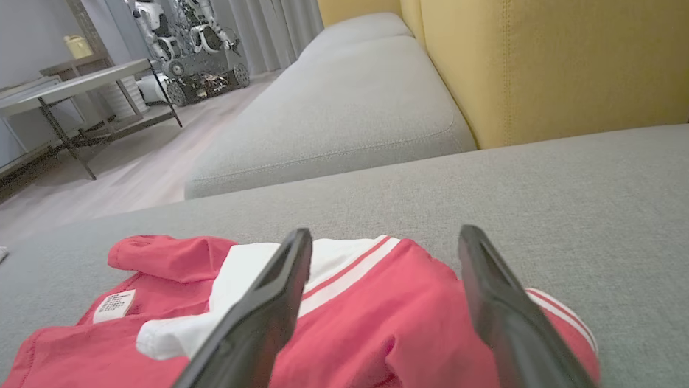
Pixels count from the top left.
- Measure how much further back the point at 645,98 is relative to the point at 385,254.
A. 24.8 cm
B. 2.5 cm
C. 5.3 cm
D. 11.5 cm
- A
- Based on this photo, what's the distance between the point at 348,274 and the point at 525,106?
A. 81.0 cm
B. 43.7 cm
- B
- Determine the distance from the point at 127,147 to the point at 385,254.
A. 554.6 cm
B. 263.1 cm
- B
